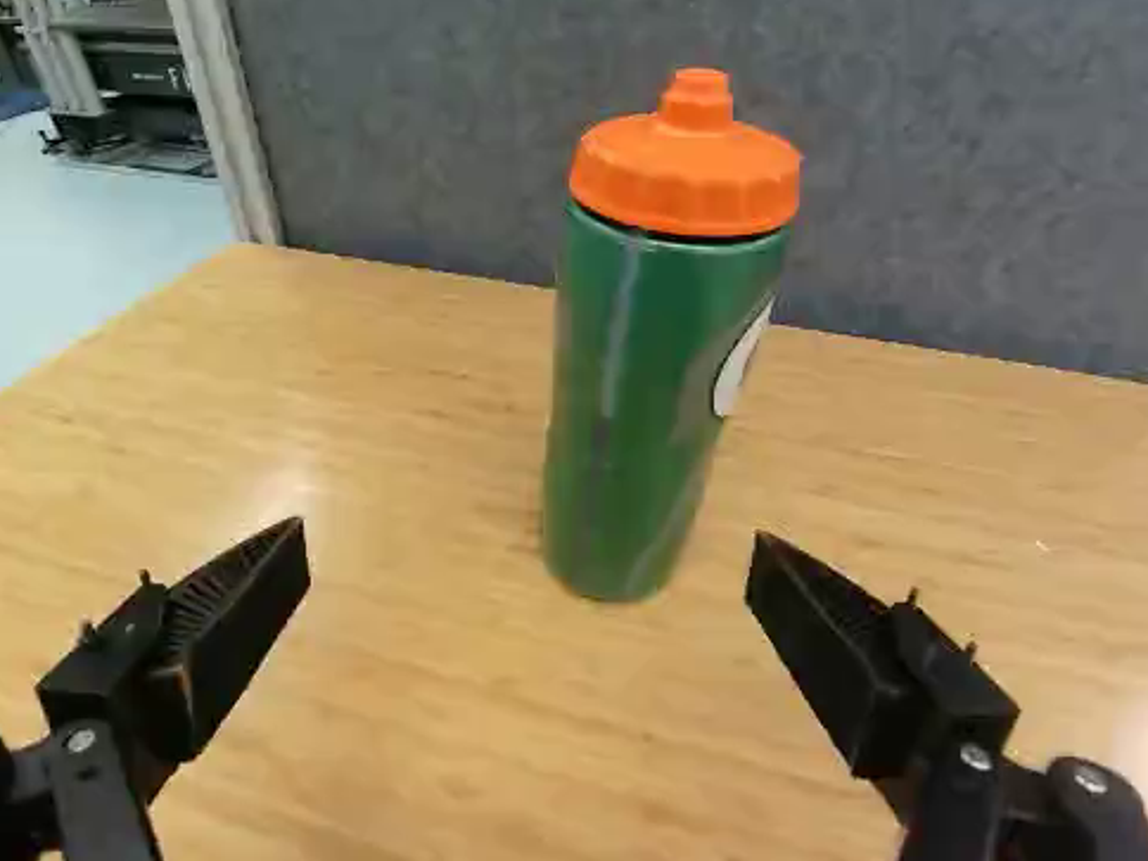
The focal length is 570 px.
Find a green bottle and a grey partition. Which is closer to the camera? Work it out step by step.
Green bottle: at (646, 390), depth: about 19.0 cm
Grey partition: at (885, 81), depth: about 37.8 cm
Comparison: 19.0 < 37.8
Closer to the camera: green bottle
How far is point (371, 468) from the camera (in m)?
0.337
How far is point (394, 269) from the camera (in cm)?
53.4
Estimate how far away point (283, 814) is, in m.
0.204
